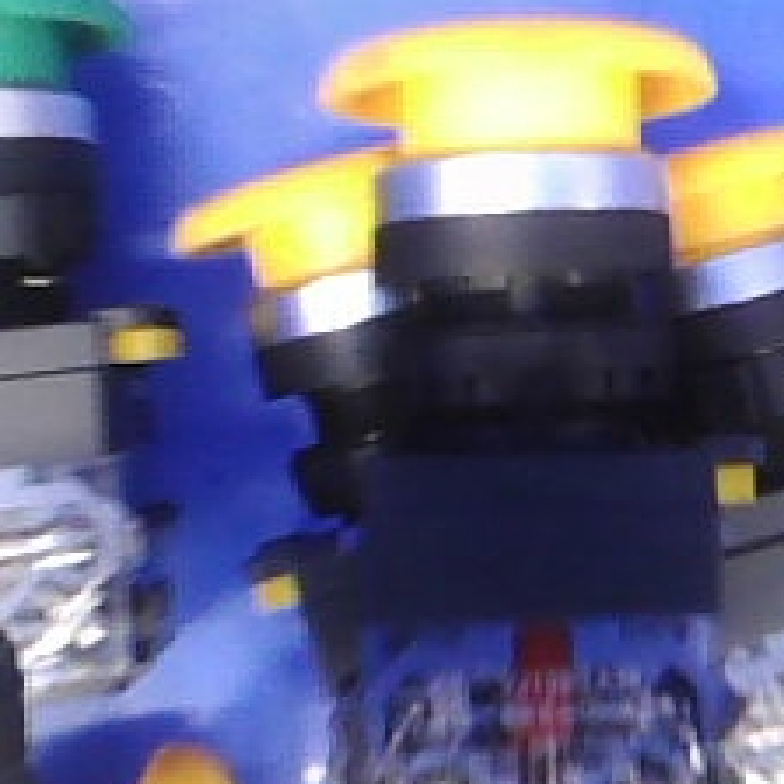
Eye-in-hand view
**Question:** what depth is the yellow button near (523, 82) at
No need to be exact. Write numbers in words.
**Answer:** one hundred fifty-four millimetres

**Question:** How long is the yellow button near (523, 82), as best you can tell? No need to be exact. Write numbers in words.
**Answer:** thirty-seven millimetres

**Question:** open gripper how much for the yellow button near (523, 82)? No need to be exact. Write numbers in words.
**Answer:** eleven millimetres

